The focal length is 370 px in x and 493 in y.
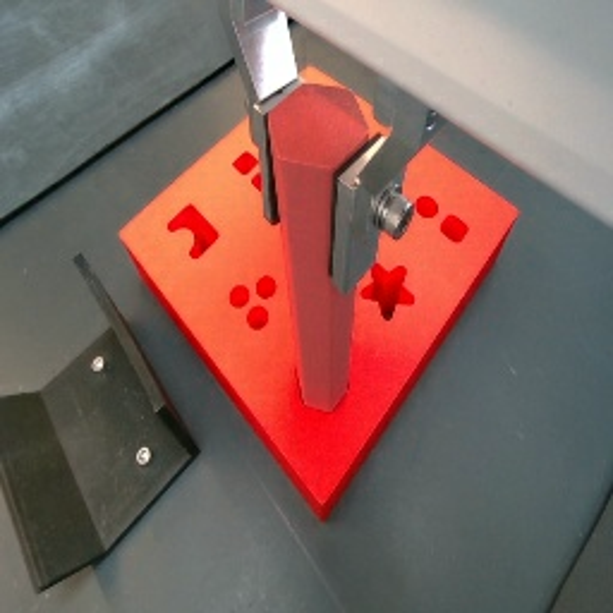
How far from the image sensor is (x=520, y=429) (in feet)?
0.894

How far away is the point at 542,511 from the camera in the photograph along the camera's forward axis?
25.0cm

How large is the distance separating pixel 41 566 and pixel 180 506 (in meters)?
0.083

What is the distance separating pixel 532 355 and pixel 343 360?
0.187m

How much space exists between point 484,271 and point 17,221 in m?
0.453

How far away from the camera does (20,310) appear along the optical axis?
0.340m

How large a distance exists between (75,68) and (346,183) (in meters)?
0.421

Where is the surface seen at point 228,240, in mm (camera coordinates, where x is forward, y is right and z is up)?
(295, -56, 39)

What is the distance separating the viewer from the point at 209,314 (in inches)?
10.56

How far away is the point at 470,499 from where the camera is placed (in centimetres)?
25.6

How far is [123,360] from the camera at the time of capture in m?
0.306

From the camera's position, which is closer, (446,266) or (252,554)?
(252,554)

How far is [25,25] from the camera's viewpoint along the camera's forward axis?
1.253 feet

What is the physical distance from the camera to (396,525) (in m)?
0.252

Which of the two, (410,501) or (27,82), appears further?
(27,82)

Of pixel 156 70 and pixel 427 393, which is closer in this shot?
pixel 427 393

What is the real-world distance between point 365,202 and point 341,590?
20.5cm

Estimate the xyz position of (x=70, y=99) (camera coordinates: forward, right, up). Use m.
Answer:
(0.400, -0.247, 0.168)

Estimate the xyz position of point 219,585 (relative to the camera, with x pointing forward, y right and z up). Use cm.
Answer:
(24.4, -5.3, -13.8)

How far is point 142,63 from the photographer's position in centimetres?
42.7

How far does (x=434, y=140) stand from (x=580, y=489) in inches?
10.79

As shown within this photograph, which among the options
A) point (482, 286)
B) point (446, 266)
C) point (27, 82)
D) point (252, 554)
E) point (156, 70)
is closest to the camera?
point (252, 554)

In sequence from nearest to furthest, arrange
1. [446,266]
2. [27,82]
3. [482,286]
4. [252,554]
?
[252,554] → [446,266] → [482,286] → [27,82]
